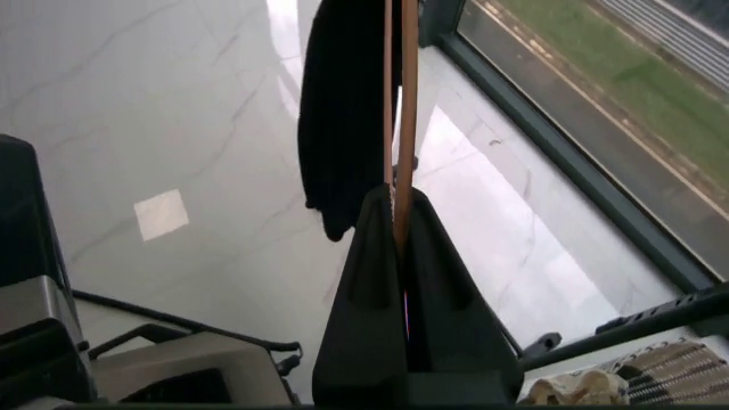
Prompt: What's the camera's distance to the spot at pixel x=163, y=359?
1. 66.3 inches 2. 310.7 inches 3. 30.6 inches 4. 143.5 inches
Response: 3. 30.6 inches

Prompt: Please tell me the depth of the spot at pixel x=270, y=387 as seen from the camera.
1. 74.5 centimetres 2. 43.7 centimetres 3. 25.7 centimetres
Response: 1. 74.5 centimetres

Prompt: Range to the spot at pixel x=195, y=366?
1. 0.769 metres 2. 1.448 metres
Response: 1. 0.769 metres

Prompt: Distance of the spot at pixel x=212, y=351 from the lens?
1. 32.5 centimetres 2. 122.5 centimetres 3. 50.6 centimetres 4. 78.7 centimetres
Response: 4. 78.7 centimetres

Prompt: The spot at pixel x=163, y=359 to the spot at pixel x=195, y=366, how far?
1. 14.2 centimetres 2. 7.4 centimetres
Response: 2. 7.4 centimetres

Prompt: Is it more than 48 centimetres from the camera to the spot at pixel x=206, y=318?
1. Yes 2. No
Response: 1. Yes

